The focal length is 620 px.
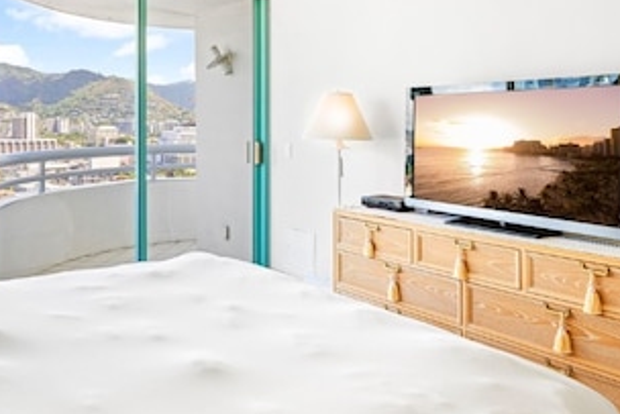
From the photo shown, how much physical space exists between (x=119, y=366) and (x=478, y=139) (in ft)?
8.00

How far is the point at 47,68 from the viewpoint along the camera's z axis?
3.93 metres

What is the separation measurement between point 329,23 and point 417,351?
3.28m

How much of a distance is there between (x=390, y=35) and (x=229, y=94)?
148 cm

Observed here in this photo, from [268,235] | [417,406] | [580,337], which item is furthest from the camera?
[268,235]

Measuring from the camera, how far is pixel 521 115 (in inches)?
127

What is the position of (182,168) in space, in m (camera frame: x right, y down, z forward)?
(-1.02, -0.31, 4.80)

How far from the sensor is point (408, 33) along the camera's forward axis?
4.01 m

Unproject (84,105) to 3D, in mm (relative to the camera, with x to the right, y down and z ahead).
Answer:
(-1615, -727, 4182)

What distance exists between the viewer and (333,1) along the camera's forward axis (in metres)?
4.48

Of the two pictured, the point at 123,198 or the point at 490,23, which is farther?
the point at 123,198

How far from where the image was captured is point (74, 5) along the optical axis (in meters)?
4.05

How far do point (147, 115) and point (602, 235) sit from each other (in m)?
3.01

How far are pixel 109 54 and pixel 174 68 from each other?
0.55 metres

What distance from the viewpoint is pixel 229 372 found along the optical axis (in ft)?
5.11

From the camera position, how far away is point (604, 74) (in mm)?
3048

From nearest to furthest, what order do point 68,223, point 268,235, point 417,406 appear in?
point 417,406 → point 68,223 → point 268,235

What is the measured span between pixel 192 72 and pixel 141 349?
345 cm

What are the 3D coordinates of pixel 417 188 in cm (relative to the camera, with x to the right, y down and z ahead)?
(60, -12, 377)

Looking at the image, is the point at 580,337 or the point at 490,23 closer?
the point at 580,337

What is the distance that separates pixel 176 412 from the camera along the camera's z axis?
134cm

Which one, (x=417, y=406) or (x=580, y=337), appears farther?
(x=580, y=337)

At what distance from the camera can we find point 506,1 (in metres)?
3.50
